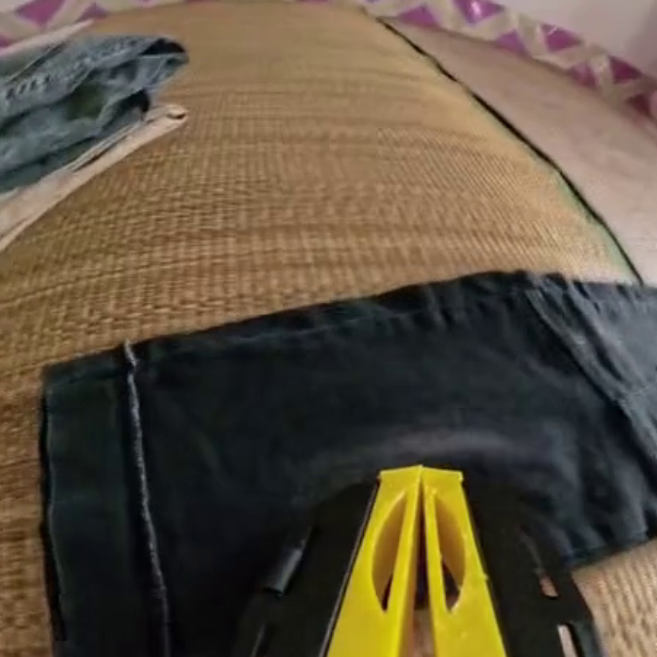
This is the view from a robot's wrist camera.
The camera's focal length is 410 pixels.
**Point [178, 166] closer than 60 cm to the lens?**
yes

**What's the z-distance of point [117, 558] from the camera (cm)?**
It's 14.7 cm away.

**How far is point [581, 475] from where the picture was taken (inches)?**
Estimated at 7.5 in.

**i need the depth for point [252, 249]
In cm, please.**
Roughly 28.5 cm from the viewpoint.

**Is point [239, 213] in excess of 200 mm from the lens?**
yes

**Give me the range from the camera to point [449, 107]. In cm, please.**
About 59.3 cm from the camera.

